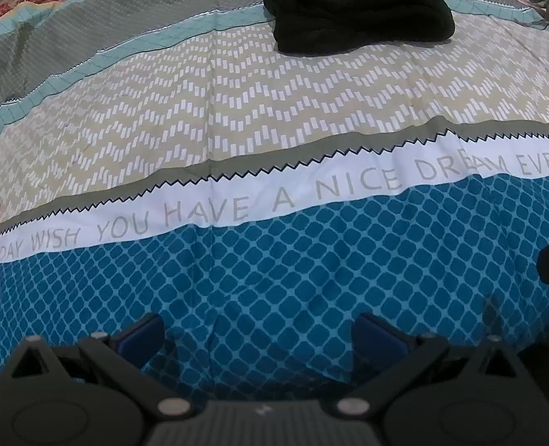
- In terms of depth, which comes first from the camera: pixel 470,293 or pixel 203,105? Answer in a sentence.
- Between pixel 470,293 and pixel 203,105, the one closer to the camera is pixel 470,293.
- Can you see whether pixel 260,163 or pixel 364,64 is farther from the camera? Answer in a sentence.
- Between pixel 364,64 and pixel 260,163, the one that lies farther from the camera is pixel 364,64.
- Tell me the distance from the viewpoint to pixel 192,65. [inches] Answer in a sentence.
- In this image, the depth of pixel 192,65 is roughly 13.4 inches.
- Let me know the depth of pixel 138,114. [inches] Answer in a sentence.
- By my estimate, pixel 138,114 is 12.0 inches from the camera.
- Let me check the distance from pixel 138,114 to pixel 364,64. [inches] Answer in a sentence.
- The real-world distance between pixel 138,114 and pixel 364,64 is approximately 10.0 inches.
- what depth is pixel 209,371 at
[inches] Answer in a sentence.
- From the viewpoint of this photo, pixel 209,371 is 6.3 inches away.
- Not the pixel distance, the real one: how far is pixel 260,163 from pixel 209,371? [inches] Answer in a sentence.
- distance from pixel 260,163 to pixel 209,371 is roughly 6.2 inches
